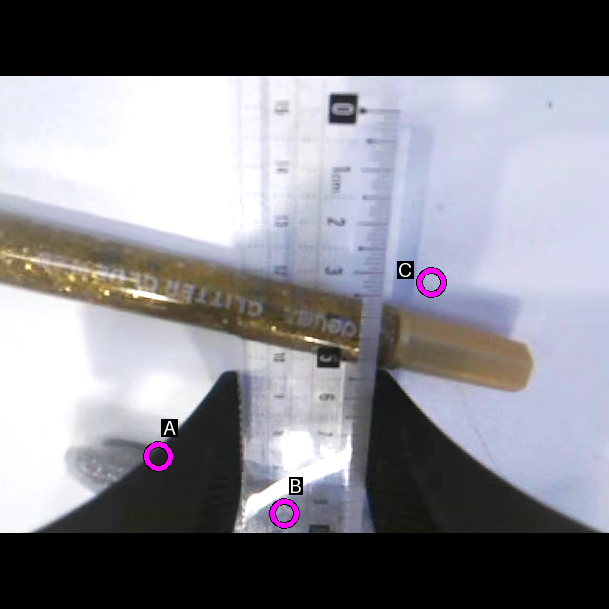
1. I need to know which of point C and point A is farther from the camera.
Point C
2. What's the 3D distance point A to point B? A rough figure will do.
Around 56 millimeters
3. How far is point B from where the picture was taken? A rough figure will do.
Around 123 millimeters
